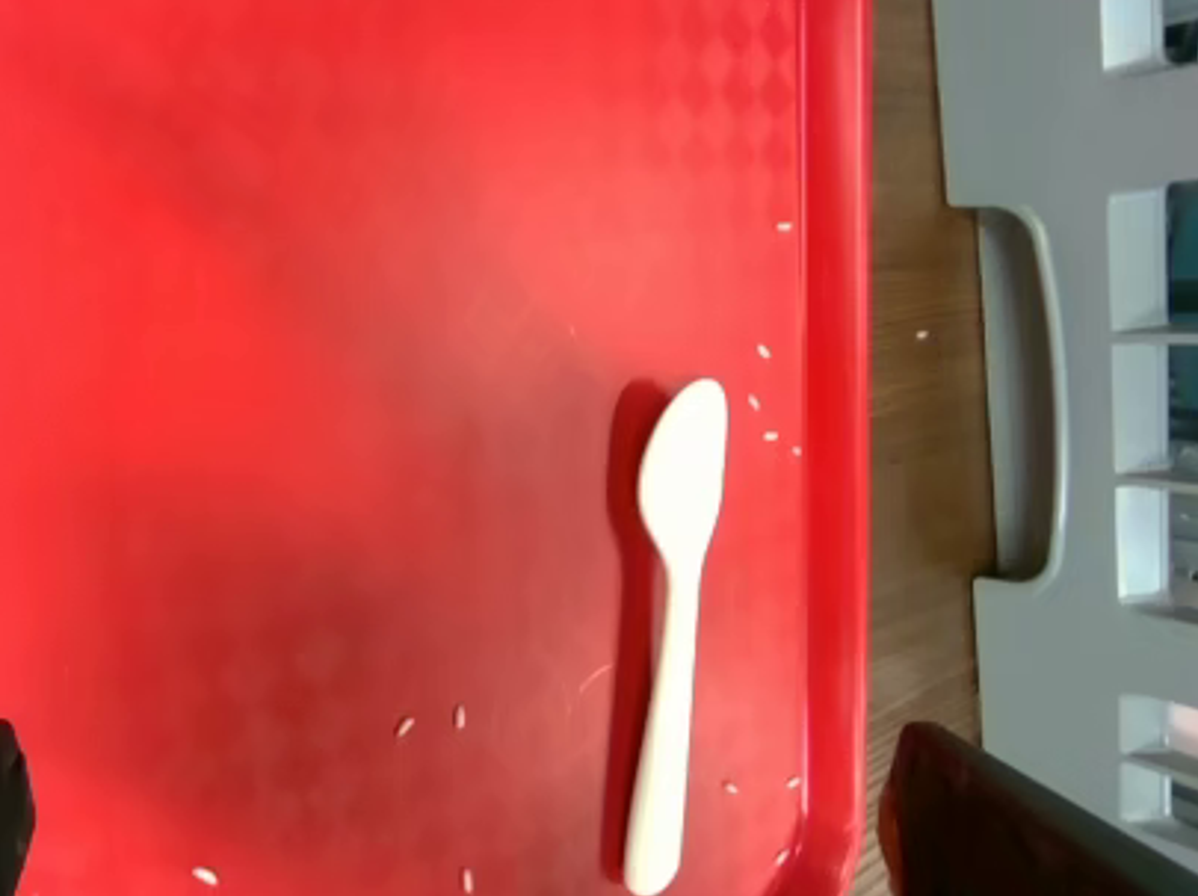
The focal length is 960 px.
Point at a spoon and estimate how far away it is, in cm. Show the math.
Position in the image: (684, 462)
Opposite edges: (654, 895), (688, 384)
Apparent size = √((688 − 654)² + (895 − 384)²) = 512 px
Actual size ≈ 15.6 cm
Distance = focal length × actual size / apparent size = 960 × 15.6 / 512 = 29.2 cm
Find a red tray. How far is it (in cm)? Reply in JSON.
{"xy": [223, 220], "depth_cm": 20.6}
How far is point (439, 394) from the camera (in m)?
0.240
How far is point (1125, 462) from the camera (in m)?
0.335
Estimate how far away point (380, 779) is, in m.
0.243
